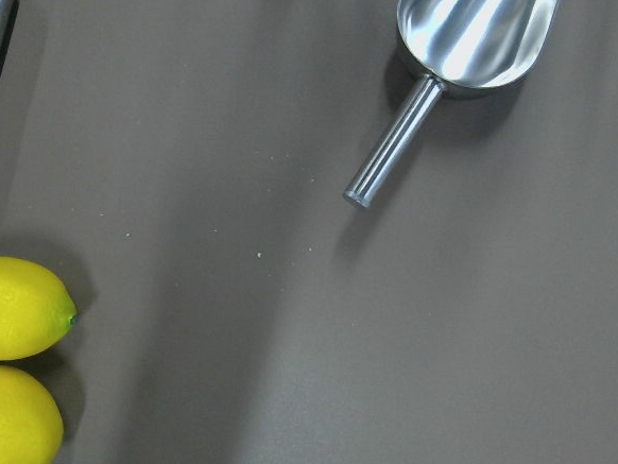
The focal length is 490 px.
Is the spot at [392, 155] further back in the scene than the spot at [65, 387]? Return a boolean.
False

the depth at the spot at [447, 233] (inches)? A rough figure will do.
14 inches, roughly.

Give me the range from the camera to the spot at [329, 234]. [inches] A rough figure will do.
Its depth is about 14 inches.

Range to the spot at [343, 27] (inches)? A rough figure will do.
Approximately 14 inches.

Quick one: depth of the spot at [207, 104] (inches)? A rough figure will do.
The depth is 14 inches.

Quick check: how far is the spot at [392, 155] from the spot at [343, 27] (inches)? A rough figure will do.
Best guess: 5 inches.

Work out how far the spot at [132, 22] is from the camera's viewpoint. [inches] A rough figure will do.
Estimated at 14 inches.

